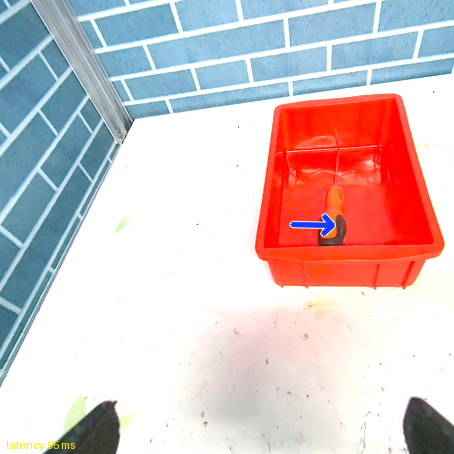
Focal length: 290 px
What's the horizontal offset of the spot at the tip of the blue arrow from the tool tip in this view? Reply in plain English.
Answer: Just about 7.3 cm right.
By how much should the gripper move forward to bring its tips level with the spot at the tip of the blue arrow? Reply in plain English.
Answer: 19.0 cm forward.
